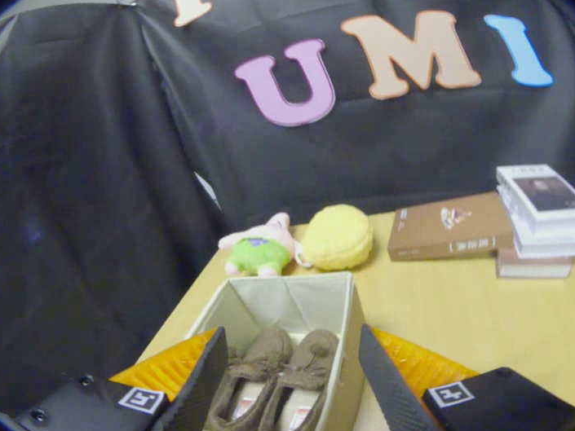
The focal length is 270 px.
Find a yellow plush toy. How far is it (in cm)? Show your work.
Location: (338, 237)
Endpoints: (305, 233), (372, 242)
Apparent size = √((372 - 305)² + (242 - 233)²) = 68 px
True size ≈ 14.7 cm
Depth = focal length × true size / apparent size = 270 × 14.7 / 68 = 58.4 cm
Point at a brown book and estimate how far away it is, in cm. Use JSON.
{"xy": [457, 226], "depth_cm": 49.3}
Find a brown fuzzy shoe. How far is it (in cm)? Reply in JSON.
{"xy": [294, 404], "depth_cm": 31.0}
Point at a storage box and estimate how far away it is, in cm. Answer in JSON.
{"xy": [306, 302], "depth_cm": 38.6}
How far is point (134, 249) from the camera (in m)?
0.684
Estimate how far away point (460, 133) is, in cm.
65.9
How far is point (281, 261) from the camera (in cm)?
61.6
